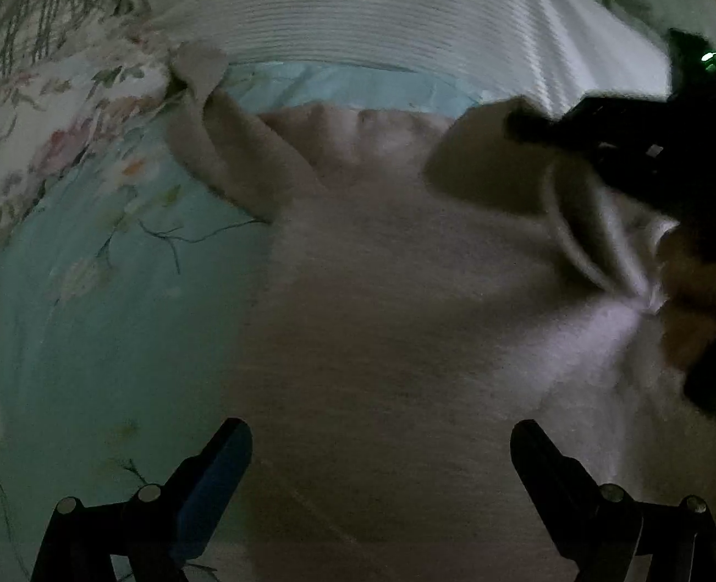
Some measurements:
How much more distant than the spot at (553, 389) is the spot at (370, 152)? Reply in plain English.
Seen from the camera, the spot at (370, 152) lies further off than the spot at (553, 389) by about 12.3 centimetres.
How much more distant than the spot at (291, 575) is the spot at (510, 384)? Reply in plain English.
Seen from the camera, the spot at (510, 384) lies further off than the spot at (291, 575) by about 7.3 centimetres.
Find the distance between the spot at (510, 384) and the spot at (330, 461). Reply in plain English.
The actual distance between the spot at (510, 384) and the spot at (330, 461) is close to 11.9 centimetres.
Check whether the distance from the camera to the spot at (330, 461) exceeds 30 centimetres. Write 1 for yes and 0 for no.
0
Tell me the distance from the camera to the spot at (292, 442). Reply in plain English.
The camera's distance to the spot at (292, 442) comes out to 16.1 centimetres.
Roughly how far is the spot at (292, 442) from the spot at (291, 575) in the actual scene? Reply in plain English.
distance from the spot at (292, 442) to the spot at (291, 575) is roughly 7.2 centimetres
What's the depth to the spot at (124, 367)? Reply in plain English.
Looking through the camera, the spot at (124, 367) is about 17.7 centimetres away.
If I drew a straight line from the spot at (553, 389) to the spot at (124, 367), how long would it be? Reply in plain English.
The spot at (124, 367) lies at a distance from the spot at (553, 389) of about 28.4 centimetres.
